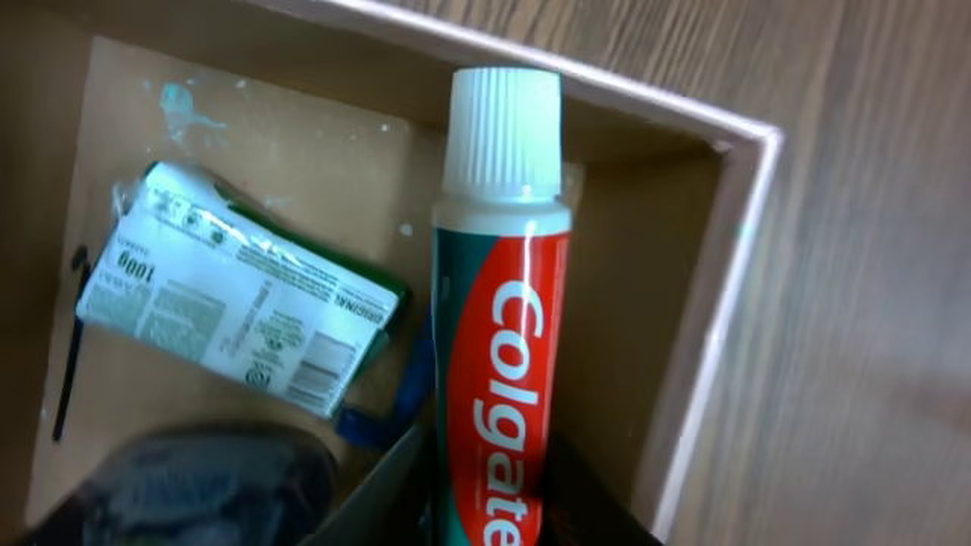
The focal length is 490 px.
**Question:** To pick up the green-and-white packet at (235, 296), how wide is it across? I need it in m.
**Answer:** About 0.052 m.

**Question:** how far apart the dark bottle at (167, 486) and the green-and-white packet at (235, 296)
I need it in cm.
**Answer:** About 5.9 cm.

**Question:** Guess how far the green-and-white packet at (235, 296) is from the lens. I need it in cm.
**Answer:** About 15.4 cm.

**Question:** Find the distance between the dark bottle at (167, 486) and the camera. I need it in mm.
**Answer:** About 144 mm.

